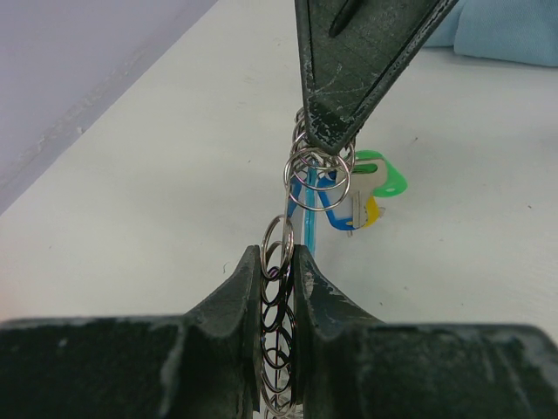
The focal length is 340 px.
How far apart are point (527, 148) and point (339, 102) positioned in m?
0.24

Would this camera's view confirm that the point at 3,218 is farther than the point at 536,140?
Yes

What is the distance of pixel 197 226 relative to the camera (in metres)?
0.34

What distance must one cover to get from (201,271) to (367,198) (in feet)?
0.60

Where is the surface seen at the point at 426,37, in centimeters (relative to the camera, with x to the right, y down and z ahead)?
(4.1, -4.9, 9.7)

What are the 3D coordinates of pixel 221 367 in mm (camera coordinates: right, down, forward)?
(-9, 23, 49)

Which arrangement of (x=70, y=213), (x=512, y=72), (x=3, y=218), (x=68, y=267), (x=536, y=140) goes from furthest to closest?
(x=3, y=218), (x=70, y=213), (x=68, y=267), (x=512, y=72), (x=536, y=140)

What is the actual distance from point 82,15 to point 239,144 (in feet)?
1.19

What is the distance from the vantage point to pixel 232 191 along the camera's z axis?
35.2 cm

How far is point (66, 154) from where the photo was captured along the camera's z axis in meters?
0.51

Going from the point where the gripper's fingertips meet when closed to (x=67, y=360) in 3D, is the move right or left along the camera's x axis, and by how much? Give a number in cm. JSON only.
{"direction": "left", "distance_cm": 1.8}

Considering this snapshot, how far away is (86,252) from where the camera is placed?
14.69 inches

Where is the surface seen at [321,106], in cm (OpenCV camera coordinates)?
(1.2, -3.2, 10.8)

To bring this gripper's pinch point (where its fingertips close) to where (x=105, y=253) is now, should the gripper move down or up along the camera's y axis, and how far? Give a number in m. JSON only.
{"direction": "down", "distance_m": 0.029}

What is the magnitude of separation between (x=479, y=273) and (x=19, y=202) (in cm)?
57.2

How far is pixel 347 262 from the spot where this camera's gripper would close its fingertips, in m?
0.13

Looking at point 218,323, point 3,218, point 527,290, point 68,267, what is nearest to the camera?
point 218,323

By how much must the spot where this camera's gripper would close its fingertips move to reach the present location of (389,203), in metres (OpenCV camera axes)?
(0.089, -0.023, 0.133)

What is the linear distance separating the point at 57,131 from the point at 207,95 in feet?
0.85

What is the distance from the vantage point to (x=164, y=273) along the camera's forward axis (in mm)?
321

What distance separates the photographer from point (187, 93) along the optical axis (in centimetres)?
50.0

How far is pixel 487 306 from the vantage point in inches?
8.51

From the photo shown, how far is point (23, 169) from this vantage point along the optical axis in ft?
1.66

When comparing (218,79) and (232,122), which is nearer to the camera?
(232,122)

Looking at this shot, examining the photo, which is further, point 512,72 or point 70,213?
point 70,213

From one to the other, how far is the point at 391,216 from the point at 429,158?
6.7cm

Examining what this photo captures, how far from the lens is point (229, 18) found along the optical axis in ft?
1.98
